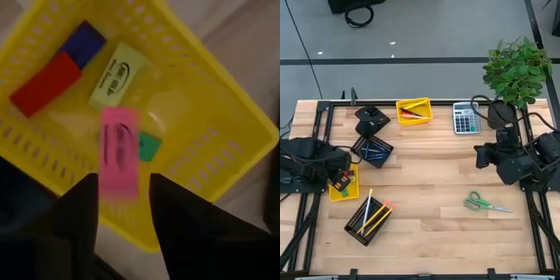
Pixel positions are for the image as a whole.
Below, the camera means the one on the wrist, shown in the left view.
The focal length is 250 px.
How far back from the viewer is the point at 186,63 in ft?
0.53

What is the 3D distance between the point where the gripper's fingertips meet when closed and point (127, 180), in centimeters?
2.7

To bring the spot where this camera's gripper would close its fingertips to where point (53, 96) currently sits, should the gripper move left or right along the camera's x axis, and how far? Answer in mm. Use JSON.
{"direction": "left", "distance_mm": 54}

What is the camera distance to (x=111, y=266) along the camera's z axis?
0.25m

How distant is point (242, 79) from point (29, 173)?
0.583 feet

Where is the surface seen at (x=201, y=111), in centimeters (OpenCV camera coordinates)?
(4.7, -2.2, 20.6)

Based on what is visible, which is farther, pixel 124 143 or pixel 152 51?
pixel 152 51

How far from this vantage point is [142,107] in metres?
0.20

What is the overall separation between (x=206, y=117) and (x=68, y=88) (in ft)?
0.36

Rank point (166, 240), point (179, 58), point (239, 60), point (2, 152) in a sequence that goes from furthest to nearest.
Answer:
point (239, 60), point (179, 58), point (2, 152), point (166, 240)

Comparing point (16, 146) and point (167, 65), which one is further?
point (167, 65)

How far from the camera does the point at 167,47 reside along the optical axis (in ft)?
0.52

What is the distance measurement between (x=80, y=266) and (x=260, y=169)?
0.23 metres

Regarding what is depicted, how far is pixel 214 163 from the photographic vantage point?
0.19m

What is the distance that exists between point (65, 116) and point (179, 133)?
93 mm

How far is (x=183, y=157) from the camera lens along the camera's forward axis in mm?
208

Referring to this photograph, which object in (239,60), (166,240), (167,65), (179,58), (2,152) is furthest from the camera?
(239,60)

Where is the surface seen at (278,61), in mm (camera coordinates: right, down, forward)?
(109, -63, 217)

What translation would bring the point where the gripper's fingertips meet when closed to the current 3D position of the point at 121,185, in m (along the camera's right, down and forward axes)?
(-0.004, 0.004, 0.026)

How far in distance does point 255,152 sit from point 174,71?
76 millimetres

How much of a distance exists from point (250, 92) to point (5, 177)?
0.21 metres

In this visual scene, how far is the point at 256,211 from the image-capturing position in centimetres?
26.8

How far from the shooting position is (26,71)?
0.501 ft

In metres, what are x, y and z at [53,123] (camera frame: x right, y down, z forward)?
(-0.065, -0.013, 0.183)

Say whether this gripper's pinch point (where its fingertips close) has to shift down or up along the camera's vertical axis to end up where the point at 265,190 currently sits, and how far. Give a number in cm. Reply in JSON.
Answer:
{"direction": "down", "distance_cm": 2.8}

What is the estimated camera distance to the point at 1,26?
159 mm
